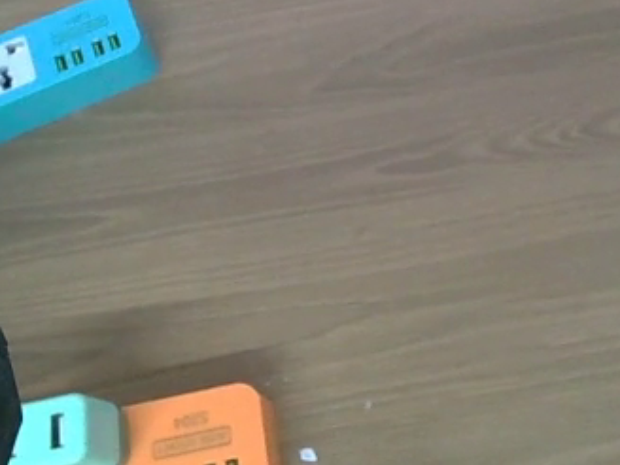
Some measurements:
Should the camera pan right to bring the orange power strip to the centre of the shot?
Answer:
no
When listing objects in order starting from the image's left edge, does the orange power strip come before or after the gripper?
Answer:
before
